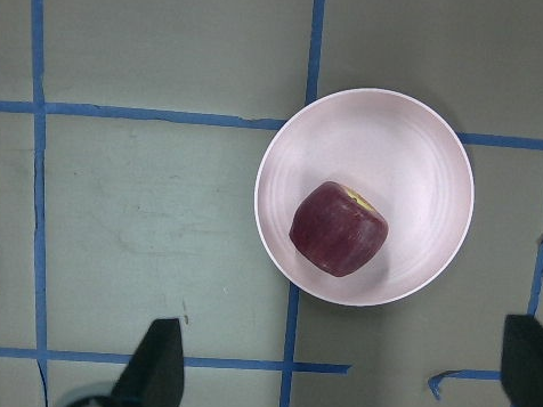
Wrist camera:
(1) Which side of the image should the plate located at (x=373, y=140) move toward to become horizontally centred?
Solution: left
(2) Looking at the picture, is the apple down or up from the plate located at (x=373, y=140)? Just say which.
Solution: down
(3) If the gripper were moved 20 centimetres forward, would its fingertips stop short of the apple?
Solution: yes
